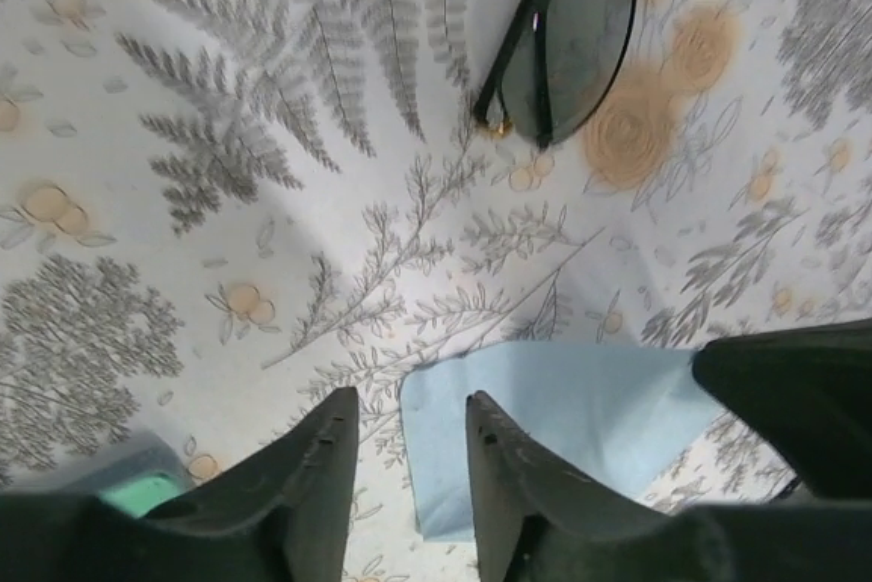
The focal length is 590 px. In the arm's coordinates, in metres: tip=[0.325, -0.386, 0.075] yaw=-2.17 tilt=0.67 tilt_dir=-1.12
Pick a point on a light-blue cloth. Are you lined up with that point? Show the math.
Light-blue cloth: at (588, 399)
Going straight down, the gripper lands at: (345, 329)
Offset right in the picture: about 0.102 m
Offset up in the picture: about -0.039 m
Picture right, in the arm's axes = (cos(yaw), sin(yaw)) = (cos(-2.17), sin(-2.17)) = (-0.564, -0.826)
Picture up, in the arm's axes = (-sin(yaw), cos(yaw)) = (0.826, -0.564)
Move = offset right * picture right + offset up * picture up = 0.102 * (-0.564, -0.826) + (-0.039) * (0.826, -0.564) = (-0.090, -0.062) m
Goal = tip + move = (0.325, -0.386) + (-0.090, -0.062) = (0.235, -0.448) m
Distance to move = sqrt((-0.090)^2 + (-0.062)^2) = 0.109 m
Lined up (within 0.02 m)? 0.109 >= 0.02, so no
